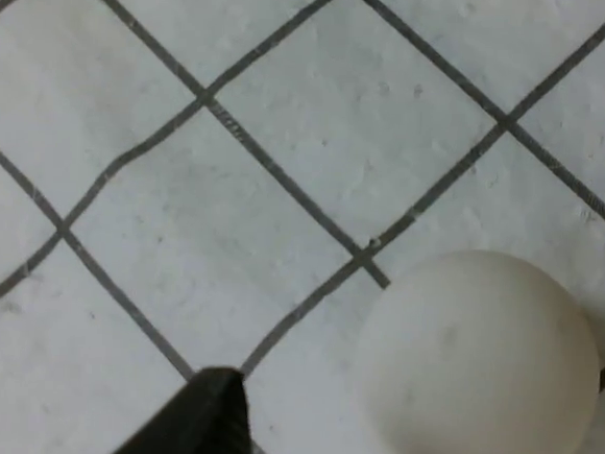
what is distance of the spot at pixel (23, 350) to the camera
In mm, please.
193 mm
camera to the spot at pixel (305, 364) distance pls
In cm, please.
18 cm
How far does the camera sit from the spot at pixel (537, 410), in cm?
14 cm
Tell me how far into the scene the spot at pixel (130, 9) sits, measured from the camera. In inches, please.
8 in
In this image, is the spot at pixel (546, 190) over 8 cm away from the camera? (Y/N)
Y
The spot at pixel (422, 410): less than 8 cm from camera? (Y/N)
N
